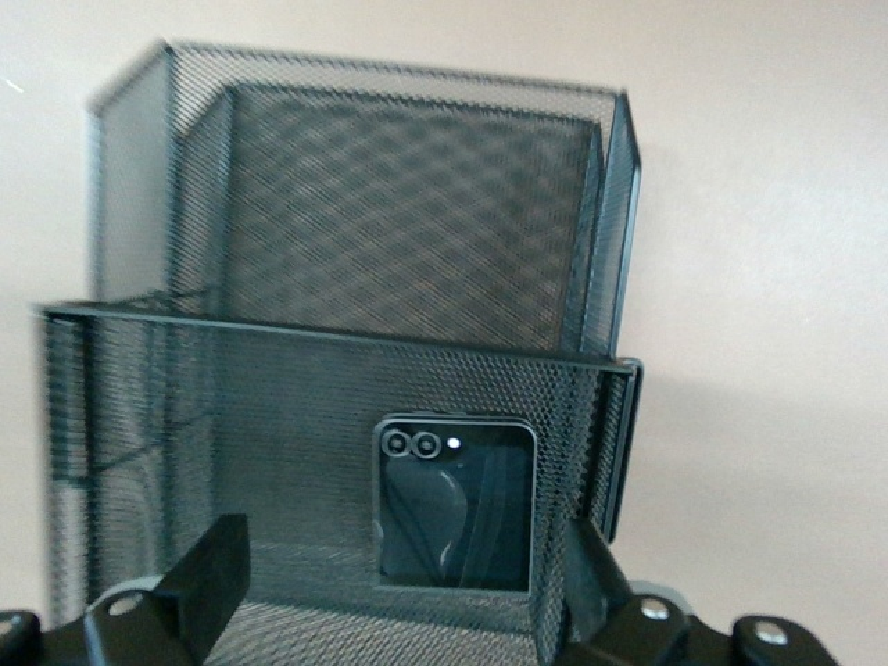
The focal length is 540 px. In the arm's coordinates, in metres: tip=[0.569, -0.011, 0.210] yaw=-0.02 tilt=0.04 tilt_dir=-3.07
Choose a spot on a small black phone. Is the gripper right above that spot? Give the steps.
Small black phone: at (457, 502)
Going straight down, the gripper lands at: (427, 451)
Offset right in the image ≈ 0.012 m
Offset up in the image ≈ -0.025 m
Image right, in the arm's axes = (cos(yaw), sin(yaw)) = (cos(-0.02), sin(-0.02)) = (1.000, -0.020)
Image up, in the arm's axes = (-sin(yaw), cos(yaw)) = (0.020, 1.000)
Move = offset right × image right + offset up × image up = 0.012 × (1.000, -0.020) + (-0.025) × (0.020, 1.000) = (0.011, -0.025) m
New position = tip + move = (0.569, -0.011) + (0.011, -0.025) = (0.580, -0.036) m
Distance to move = √(0.011² + (-0.025)²) = 0.027 m
Lined up (within 0.02 m)? 0.027 ≥ 0.02, so no
